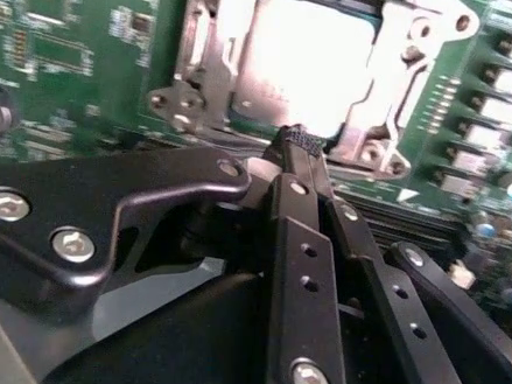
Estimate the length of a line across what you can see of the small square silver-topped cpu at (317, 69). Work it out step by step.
Actual size ≈ 4.2 cm
Opposite edges: (245, 52), (367, 82)
Size in the image = sqrt((367 - 245)^2 + (82 - 52)^2) = 126 px
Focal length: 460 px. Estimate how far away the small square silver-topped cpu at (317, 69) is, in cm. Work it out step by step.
Distance = focal length * actual size / size in the image = 460 * 4.2 / 126 = 15.3 cm
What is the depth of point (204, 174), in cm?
10.4
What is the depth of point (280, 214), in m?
0.10
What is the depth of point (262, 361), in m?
0.06
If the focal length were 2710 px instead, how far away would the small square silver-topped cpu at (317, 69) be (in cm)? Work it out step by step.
Distance = focal length * actual size / size in the image = 2710 * 4.2 / 126 = 90.3 cm
